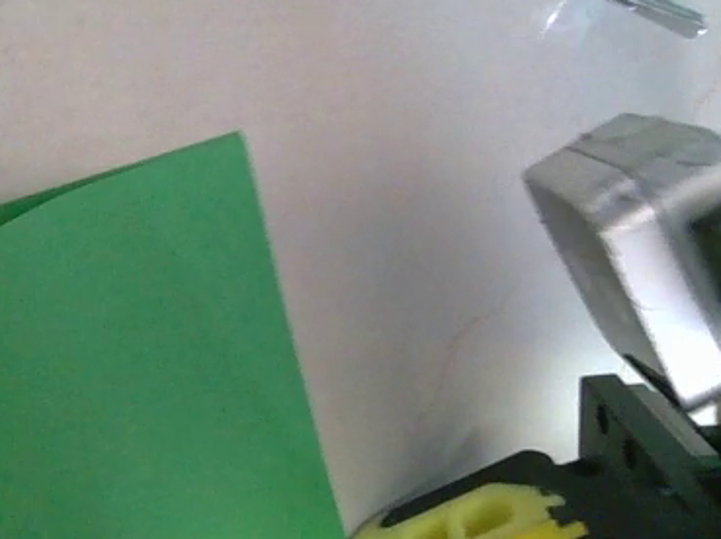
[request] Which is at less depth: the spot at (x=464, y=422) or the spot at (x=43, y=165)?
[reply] The spot at (x=43, y=165).
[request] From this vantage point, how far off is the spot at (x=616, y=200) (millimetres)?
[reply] 117 millimeters.
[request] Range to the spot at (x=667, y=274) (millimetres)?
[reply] 116 millimeters.
